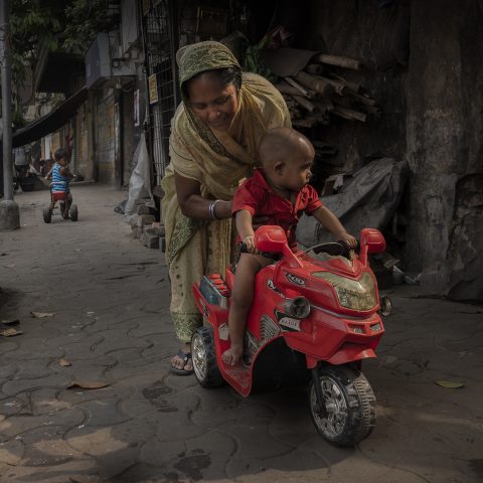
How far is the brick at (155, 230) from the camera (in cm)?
789.8
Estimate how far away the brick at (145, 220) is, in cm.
849.2
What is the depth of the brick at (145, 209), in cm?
869.5
